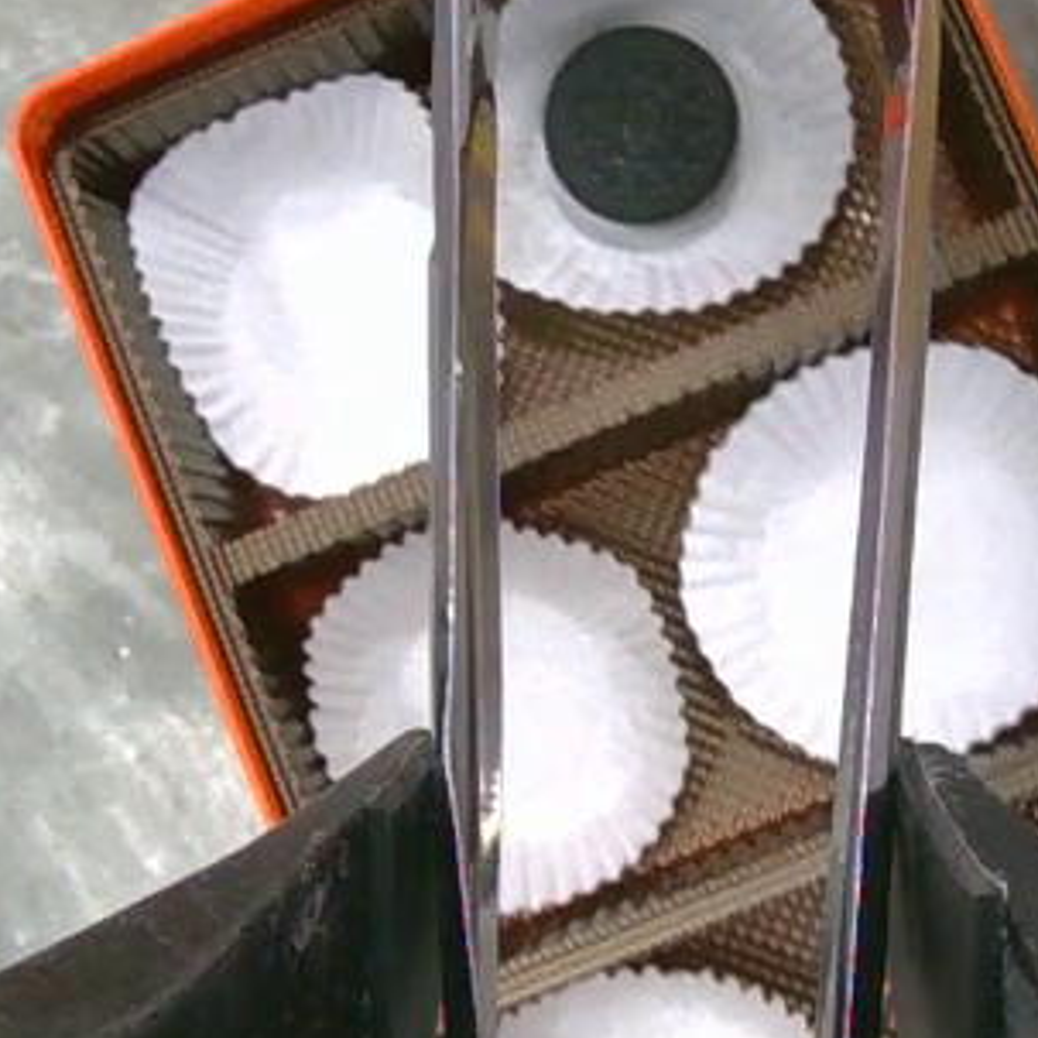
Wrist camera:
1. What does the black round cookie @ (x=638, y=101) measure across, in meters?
0.045 meters.
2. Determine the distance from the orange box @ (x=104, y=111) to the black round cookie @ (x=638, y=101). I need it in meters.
0.118 meters.
